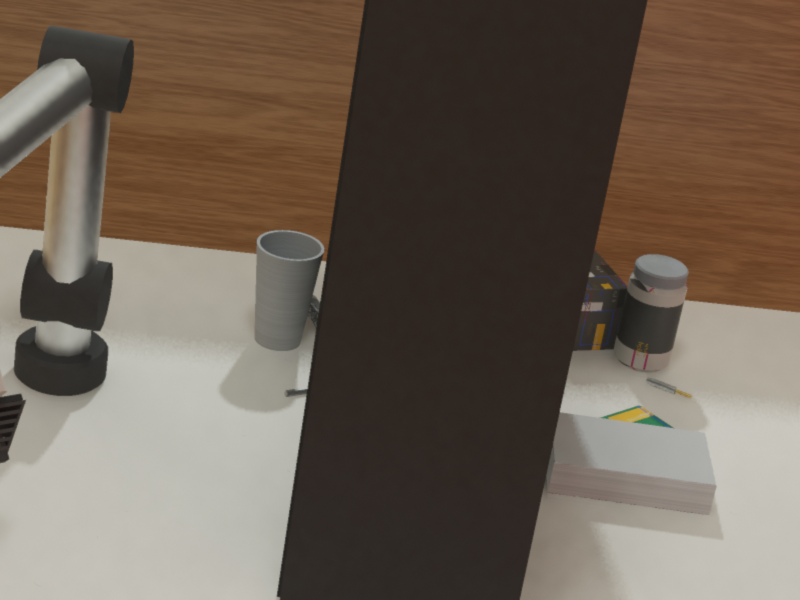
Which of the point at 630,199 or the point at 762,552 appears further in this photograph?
the point at 630,199

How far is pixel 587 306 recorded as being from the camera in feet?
7.111

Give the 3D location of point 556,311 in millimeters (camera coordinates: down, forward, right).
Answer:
(9, 1568, 119)

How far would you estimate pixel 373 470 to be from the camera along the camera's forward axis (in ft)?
5.398

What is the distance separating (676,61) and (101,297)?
0.875m

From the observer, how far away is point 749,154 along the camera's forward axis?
2547 mm

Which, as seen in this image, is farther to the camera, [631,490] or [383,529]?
[631,490]

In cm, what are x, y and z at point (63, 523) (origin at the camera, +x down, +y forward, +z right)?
(19.1, 176.6, -28.7)

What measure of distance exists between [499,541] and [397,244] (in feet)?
0.892

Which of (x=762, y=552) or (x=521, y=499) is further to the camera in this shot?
(x=762, y=552)

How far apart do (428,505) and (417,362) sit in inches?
5.09

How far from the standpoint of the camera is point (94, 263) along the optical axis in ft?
6.311

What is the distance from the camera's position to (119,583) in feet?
5.582

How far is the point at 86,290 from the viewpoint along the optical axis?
1913 millimetres

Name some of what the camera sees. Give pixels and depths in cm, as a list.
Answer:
- box (631, 464): 193.0 cm
- jar (651, 313): 213.4 cm

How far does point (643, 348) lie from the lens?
215.3cm

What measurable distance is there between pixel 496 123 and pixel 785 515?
0.632 m

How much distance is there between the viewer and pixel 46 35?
1.819 m
